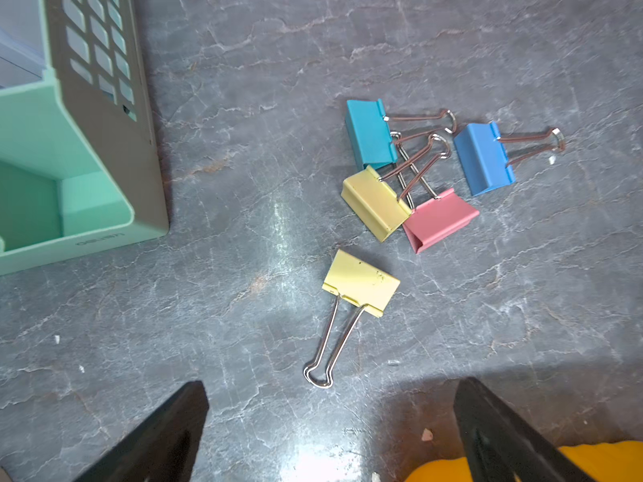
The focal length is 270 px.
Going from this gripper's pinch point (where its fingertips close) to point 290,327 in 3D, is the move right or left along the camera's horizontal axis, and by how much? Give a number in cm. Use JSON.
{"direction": "left", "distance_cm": 2.8}

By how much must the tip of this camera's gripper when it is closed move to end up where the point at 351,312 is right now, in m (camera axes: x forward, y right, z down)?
(0.122, 0.020, 0.004)

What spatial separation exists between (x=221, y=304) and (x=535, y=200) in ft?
0.912

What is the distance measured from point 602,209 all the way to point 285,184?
0.909 feet

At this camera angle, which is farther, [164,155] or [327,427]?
[164,155]

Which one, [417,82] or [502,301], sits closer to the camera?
[502,301]

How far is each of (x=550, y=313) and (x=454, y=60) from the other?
225 millimetres

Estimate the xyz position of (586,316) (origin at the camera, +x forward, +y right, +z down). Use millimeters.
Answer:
(216, 220, 59)

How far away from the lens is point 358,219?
22.7cm

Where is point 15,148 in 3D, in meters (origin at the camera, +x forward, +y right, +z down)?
(0.179, -0.196, -0.055)

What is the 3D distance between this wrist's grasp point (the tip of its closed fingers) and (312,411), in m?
0.134

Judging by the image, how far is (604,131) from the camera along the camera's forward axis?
0.236 meters

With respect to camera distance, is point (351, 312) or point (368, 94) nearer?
point (351, 312)

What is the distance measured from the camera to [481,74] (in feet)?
0.797

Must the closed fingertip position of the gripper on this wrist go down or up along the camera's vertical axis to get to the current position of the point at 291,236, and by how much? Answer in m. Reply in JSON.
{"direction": "up", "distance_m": 0.053}

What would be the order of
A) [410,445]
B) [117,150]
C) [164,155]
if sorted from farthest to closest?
[164,155], [410,445], [117,150]

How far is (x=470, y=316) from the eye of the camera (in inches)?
8.53

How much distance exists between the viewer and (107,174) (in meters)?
0.166

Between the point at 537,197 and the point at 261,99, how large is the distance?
25.6 centimetres

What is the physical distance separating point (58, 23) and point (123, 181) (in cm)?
8.4

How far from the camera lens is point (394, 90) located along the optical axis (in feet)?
0.791

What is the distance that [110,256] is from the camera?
22.2cm

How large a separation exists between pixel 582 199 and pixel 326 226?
0.743ft

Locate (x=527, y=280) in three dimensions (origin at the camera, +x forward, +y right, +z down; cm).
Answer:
(22.0, 17.3, 3.1)

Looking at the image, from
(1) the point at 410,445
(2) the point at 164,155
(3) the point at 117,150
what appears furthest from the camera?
(2) the point at 164,155

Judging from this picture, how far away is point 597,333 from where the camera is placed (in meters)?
0.214

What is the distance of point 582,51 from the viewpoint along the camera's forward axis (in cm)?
24.5
